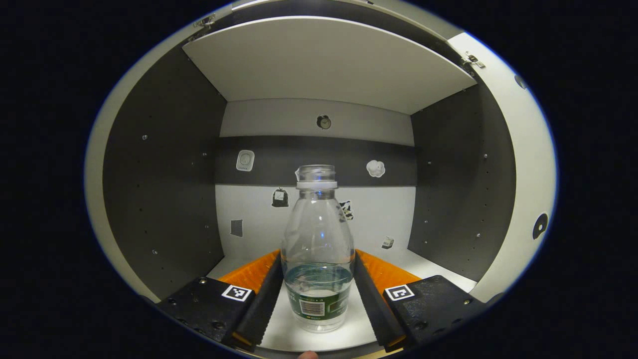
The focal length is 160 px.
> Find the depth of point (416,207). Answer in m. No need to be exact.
0.36
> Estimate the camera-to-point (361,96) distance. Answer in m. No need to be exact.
0.31
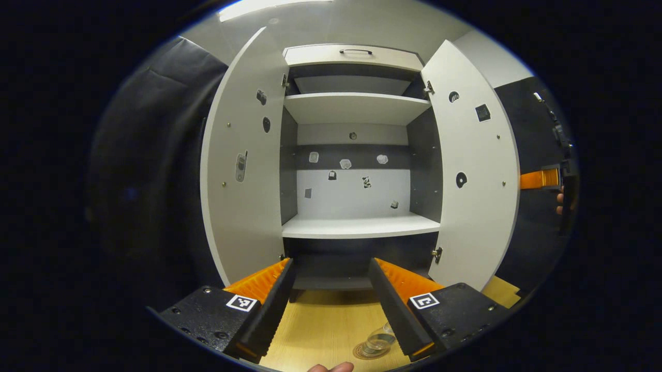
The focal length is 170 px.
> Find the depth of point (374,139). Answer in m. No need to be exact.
0.68
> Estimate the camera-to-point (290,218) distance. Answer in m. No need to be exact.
0.61
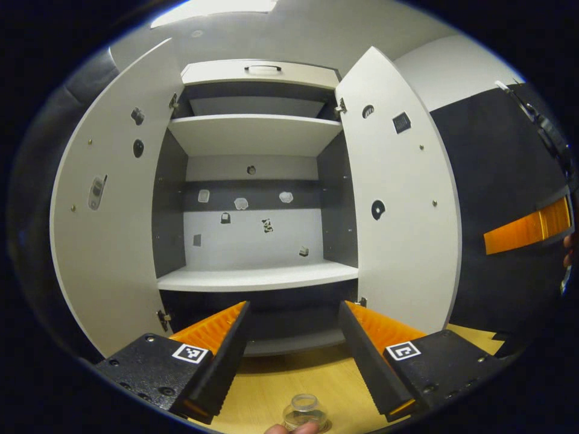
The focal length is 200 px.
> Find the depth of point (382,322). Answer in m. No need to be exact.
0.10
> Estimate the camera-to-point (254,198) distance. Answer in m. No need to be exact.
0.66
